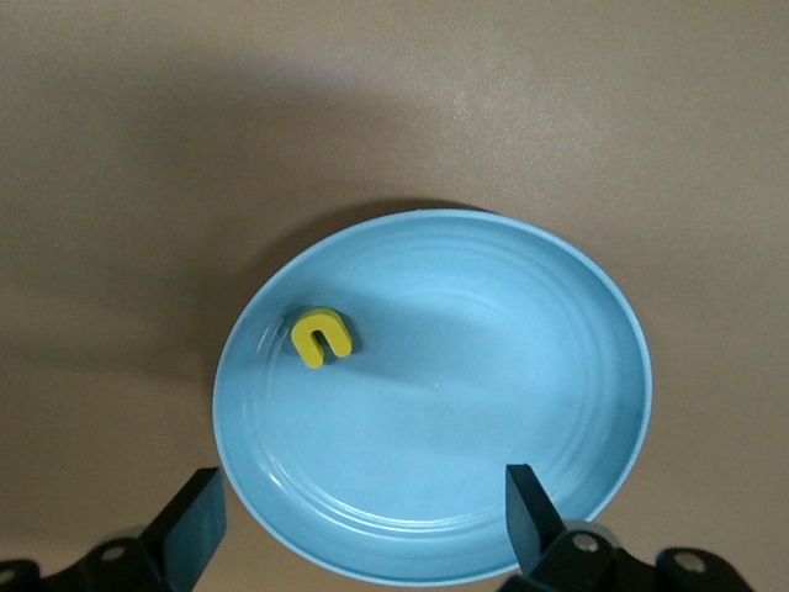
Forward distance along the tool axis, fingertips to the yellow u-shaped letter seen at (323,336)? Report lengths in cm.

about 5.9 cm

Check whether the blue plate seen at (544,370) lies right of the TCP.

yes

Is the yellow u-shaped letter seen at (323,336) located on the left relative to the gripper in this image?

yes

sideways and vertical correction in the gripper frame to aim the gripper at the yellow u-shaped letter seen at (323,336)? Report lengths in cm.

left: 2.2 cm; up: 3.6 cm

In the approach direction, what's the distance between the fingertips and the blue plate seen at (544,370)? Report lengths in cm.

about 6.8 cm

